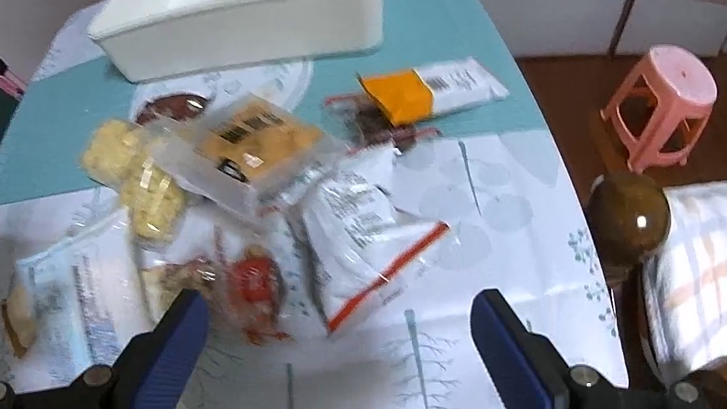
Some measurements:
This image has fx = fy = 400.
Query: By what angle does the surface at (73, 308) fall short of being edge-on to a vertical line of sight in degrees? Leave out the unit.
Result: 75
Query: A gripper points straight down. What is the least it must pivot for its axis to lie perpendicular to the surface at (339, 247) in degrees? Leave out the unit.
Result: 32
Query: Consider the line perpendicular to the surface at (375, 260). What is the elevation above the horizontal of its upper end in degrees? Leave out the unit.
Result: 48
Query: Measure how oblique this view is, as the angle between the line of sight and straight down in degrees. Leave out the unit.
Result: 29
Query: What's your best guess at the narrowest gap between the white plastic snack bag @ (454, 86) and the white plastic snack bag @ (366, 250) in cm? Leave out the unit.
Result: 6.2
